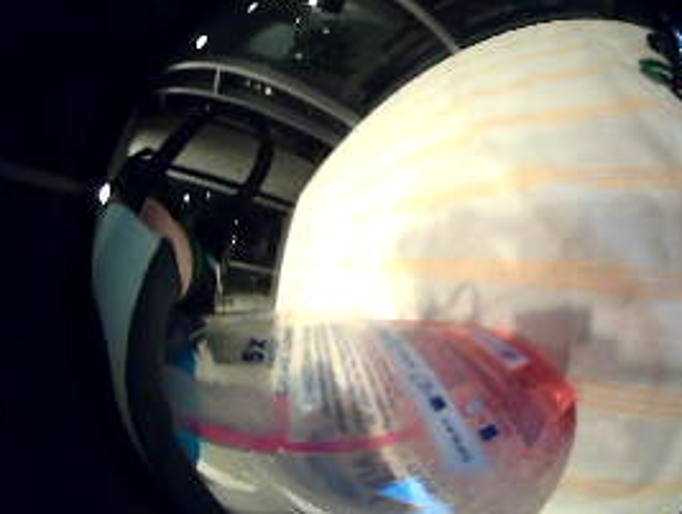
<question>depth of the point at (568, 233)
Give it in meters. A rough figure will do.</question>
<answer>0.07 m.</answer>
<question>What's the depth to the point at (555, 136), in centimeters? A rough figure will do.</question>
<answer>7 cm.</answer>
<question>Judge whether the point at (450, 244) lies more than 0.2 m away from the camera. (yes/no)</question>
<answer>No.</answer>
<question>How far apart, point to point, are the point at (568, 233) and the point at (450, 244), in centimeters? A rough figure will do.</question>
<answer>9 cm.</answer>
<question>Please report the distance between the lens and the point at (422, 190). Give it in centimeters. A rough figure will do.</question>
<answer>18 cm.</answer>
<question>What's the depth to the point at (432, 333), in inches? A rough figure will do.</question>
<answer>3 in.</answer>
